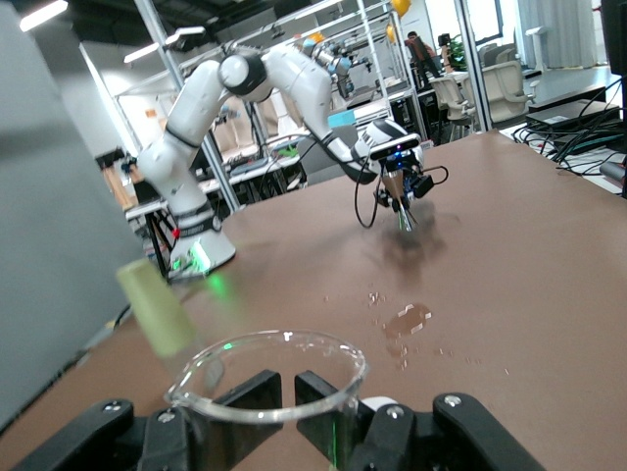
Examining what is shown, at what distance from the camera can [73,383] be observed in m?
0.803

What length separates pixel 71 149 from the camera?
173.7cm

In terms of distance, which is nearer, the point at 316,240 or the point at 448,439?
the point at 448,439

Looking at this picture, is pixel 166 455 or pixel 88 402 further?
pixel 88 402

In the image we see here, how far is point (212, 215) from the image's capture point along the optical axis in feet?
3.720

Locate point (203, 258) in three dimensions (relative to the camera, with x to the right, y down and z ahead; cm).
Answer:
(-33.0, 6.3, 111.4)

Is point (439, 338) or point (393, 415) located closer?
point (393, 415)

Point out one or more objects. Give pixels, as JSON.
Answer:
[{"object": "beaker", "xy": [270, 379]}]

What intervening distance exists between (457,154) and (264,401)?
139.6 cm

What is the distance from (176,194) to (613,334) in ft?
3.236

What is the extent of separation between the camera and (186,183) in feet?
3.479

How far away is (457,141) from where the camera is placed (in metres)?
1.533

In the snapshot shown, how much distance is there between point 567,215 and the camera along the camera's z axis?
728 mm

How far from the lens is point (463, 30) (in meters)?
1.398

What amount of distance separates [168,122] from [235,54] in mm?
252

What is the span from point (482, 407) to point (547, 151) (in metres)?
1.213

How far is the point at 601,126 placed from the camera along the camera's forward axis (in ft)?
3.460

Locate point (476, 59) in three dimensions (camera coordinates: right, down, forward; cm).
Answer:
(61.0, -67.3, 142.5)
